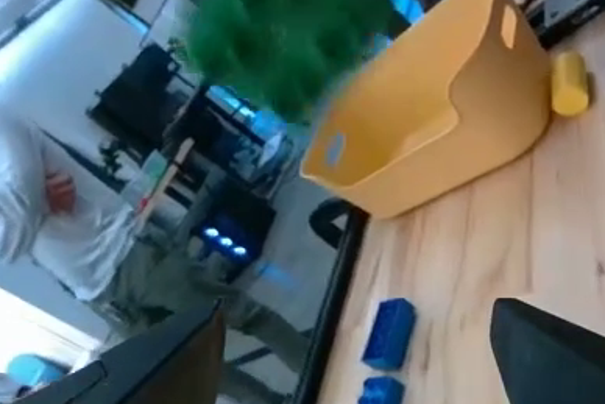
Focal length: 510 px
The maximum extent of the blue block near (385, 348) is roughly 69 mm.
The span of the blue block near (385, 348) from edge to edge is 38 mm.
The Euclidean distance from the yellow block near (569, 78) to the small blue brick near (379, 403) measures 334 mm.
